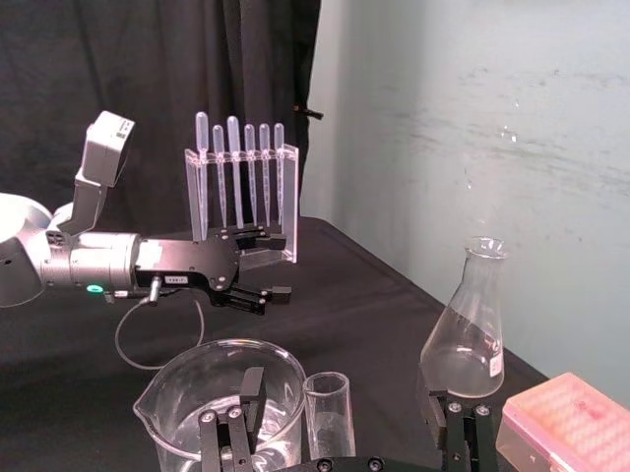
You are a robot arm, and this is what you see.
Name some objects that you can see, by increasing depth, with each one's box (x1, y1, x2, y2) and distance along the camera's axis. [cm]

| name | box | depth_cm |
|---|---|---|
| glass beaker | [134, 339, 306, 472] | 27.5 |
| pink pipette tip box | [496, 373, 630, 472] | 29.7 |
| glass beaker | [420, 237, 507, 398] | 38.2 |
| plastic transfer pipette | [196, 112, 209, 240] | 51.2 |
| plastic transfer pipette | [213, 125, 227, 227] | 53.5 |
| plastic transfer pipette | [227, 116, 244, 228] | 53.8 |
| plastic transfer pipette | [244, 124, 258, 225] | 55.6 |
| plastic transfer pipette | [274, 123, 284, 224] | 59.0 |

